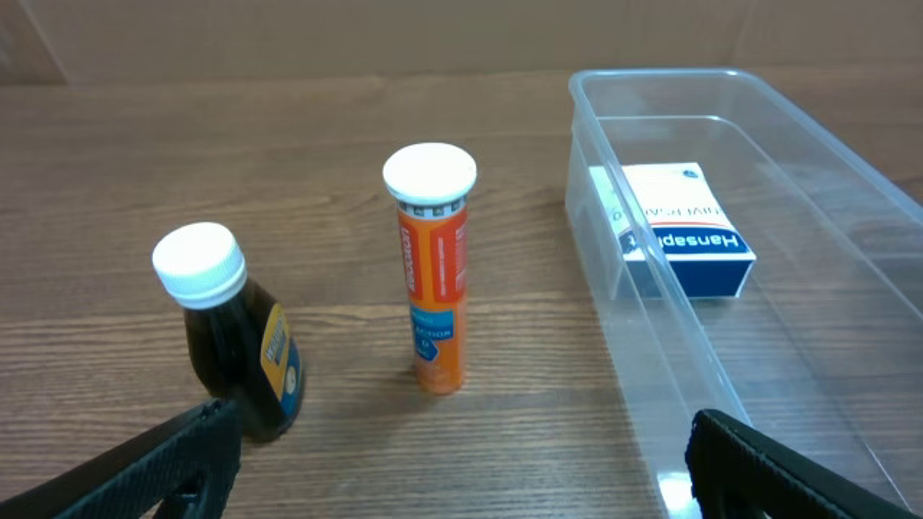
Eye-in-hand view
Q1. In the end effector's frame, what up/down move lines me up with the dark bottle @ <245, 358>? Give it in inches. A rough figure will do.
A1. down: 2

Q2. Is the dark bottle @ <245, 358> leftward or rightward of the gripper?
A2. left

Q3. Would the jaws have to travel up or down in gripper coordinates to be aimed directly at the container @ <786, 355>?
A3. down

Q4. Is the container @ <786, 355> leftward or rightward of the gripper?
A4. right

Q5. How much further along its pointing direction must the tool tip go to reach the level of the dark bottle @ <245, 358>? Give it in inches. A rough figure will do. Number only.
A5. 3

